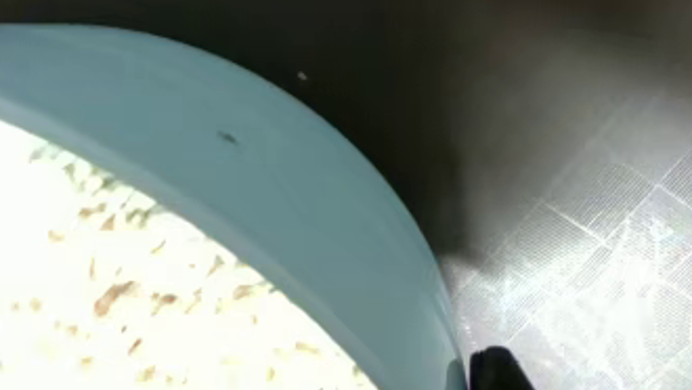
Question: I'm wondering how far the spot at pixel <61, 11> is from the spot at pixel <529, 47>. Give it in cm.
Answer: 6.7 cm

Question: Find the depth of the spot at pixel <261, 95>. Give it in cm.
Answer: 9.6 cm

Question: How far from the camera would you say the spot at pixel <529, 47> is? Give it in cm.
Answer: 9.1 cm

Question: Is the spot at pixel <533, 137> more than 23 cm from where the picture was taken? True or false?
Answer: false

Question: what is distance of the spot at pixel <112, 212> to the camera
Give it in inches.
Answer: 4.6 in

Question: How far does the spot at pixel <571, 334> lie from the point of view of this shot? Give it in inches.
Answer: 4.5 in

